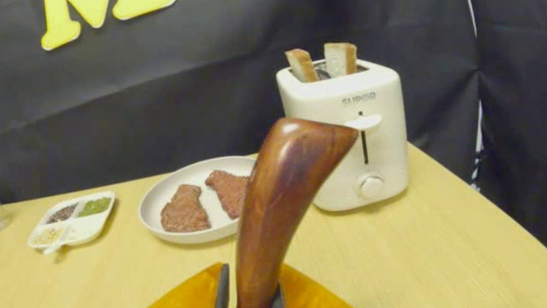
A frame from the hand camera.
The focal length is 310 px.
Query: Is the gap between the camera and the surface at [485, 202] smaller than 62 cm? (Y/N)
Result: Y
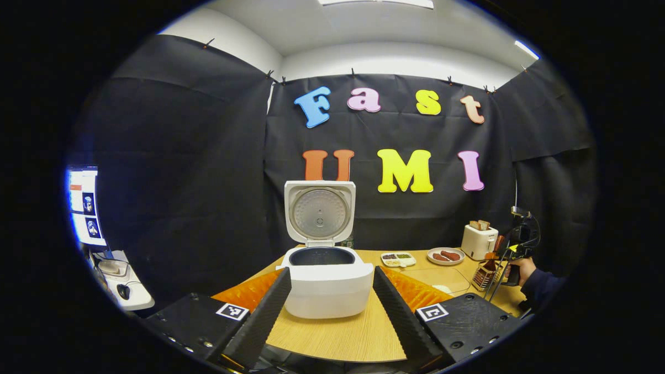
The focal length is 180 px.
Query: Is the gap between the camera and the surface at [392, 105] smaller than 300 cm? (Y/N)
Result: Y
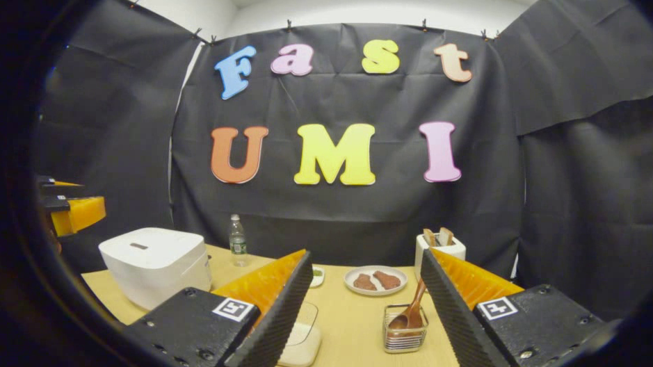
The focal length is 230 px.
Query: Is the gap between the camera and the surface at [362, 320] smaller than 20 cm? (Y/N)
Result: N
